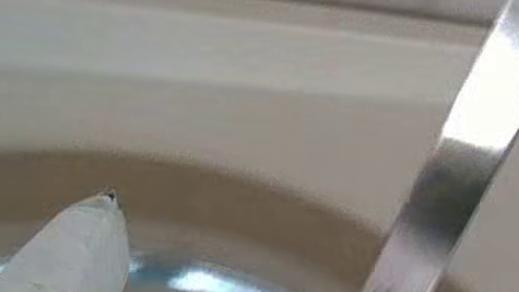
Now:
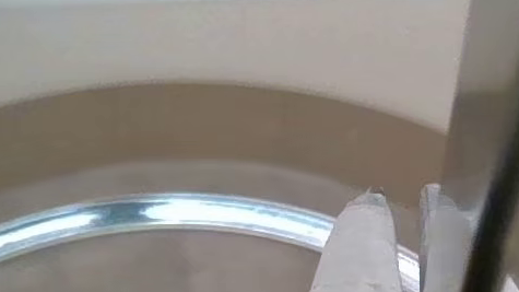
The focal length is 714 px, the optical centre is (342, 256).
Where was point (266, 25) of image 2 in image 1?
[194, 110]
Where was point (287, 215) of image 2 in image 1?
[225, 288]
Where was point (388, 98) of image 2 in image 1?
[307, 187]
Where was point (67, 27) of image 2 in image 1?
out of view
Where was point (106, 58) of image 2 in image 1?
[38, 124]
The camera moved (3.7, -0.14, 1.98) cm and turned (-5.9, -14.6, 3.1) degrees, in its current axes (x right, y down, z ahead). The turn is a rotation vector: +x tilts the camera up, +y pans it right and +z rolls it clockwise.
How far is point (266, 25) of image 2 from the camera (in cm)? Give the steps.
Match in image 1: (194, 110)
Lens distortion: small
With the camera's turn undone = (194, 110) rotated by (5.9, 14.6, -3.1) degrees = (367, 39)
Parallax in x = 367 - 266 = 101 px
Pixels from centre = 367 - 342 = 25 px
Depth = (focal length * move right - pixels from centre * move ahead) / parallax = (714 * 3.7 - 25 * 1.98) / 101 = (2641.8 - 49.5) / 101 = 2592.3 / 101 = 25.7 cm
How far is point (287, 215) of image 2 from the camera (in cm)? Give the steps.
Match in image 1: (225, 288)
Lens distortion: small
With the camera's turn undone = (225, 288) rotated by (5.9, 14.6, -3.1) degrees = (408, 215)
Parallax in x = 408 - 287 = 121 px
Pixels from centre = 408 - 342 = 66 px
Depth = (focal length * move right - pixels from centre * move ahead) / parallax = (714 * 3.7 - 66 * 1.98) / 121 = (2641.8 - 130.68) / 121 = 2511.12 / 121 = 20.8 cm
